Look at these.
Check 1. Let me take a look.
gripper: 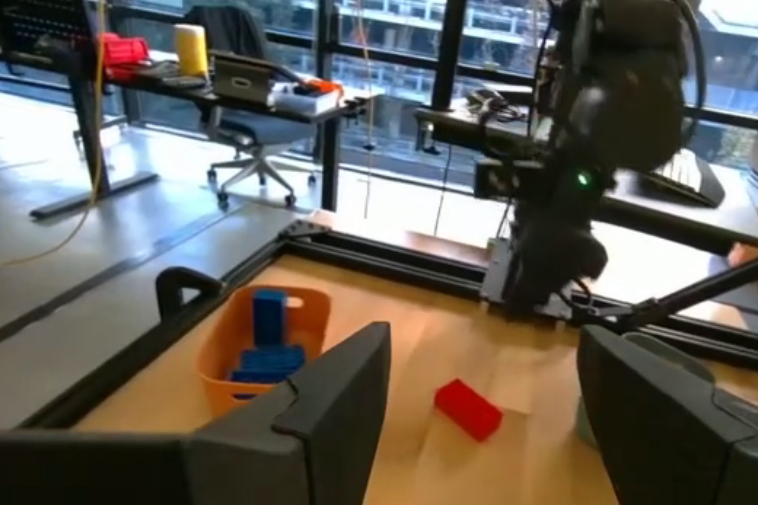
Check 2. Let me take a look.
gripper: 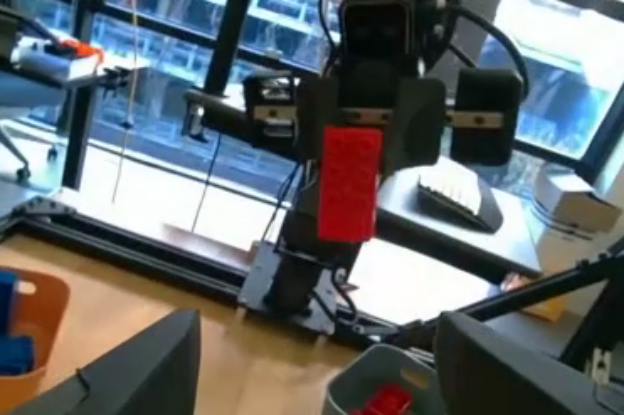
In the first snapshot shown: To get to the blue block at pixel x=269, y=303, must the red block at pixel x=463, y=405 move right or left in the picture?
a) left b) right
a) left
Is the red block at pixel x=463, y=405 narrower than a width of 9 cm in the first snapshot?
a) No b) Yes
b) Yes
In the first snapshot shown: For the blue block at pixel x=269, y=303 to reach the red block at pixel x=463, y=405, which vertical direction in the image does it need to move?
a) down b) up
a) down
